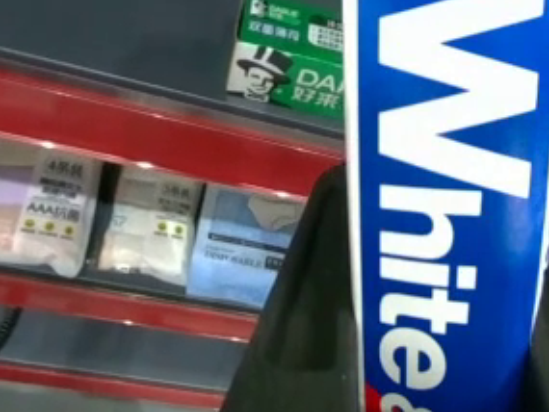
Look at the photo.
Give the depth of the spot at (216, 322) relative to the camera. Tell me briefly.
Close to 74.6 cm.

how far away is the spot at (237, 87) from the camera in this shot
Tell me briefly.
About 33.2 cm from the camera.

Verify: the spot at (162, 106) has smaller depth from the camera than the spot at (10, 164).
yes

